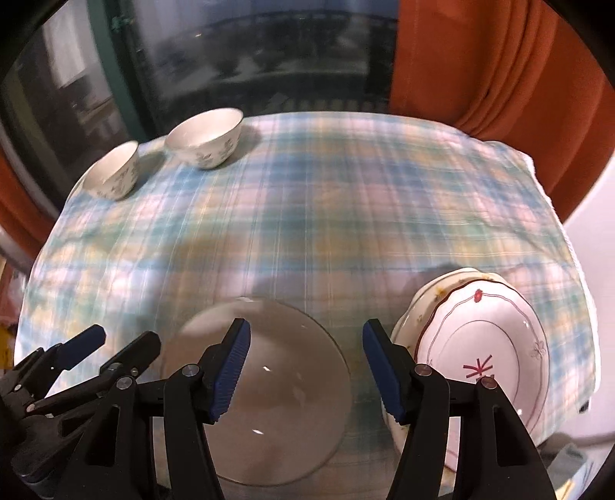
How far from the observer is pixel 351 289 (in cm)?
22.9

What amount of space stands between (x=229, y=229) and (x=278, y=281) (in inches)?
3.64

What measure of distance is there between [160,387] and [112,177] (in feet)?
1.140

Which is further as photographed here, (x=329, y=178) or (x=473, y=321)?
(x=329, y=178)

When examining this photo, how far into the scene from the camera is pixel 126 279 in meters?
0.237

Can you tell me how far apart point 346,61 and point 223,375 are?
25.68 inches

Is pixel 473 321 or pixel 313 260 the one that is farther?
pixel 313 260

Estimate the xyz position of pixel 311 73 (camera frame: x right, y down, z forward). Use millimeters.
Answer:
(13, -478, 456)

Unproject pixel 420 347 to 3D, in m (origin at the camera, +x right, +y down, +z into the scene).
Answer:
(0.084, 0.062, 0.151)

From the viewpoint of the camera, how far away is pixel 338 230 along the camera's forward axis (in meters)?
0.265

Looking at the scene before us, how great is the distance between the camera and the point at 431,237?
258 millimetres

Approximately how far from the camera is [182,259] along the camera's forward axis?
0.250 metres

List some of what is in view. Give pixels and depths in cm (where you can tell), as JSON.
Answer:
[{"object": "grey plate", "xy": [292, 346], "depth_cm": 12.7}, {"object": "red-rimmed plate", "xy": [488, 346], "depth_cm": 16.6}, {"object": "dark window", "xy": [246, 58]}]

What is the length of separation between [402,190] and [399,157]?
0.084 meters

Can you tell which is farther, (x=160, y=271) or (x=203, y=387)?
(x=160, y=271)

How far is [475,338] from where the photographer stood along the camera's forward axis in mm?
171

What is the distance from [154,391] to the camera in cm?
6.2

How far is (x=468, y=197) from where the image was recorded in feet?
0.966
